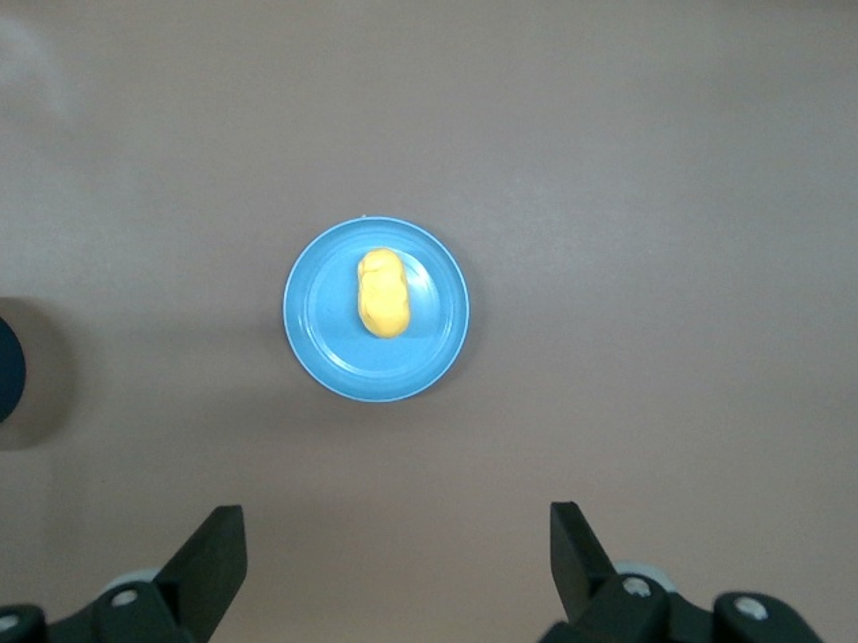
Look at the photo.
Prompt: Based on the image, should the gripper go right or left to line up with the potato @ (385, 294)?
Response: left

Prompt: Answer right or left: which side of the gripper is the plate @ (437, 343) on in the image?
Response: right

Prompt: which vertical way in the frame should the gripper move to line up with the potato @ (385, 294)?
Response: up

